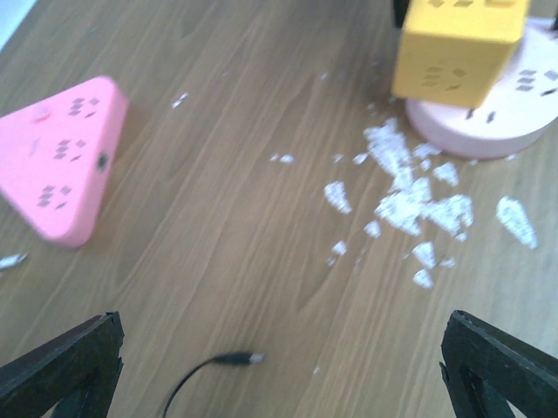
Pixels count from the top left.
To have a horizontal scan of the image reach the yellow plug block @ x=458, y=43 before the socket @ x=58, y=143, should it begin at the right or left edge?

Right.

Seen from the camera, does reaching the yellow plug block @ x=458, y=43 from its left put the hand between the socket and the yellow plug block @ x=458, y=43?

Yes.

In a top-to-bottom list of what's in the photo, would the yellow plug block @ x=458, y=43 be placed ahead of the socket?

Yes.

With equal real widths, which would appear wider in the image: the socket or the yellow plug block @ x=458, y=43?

The yellow plug block.

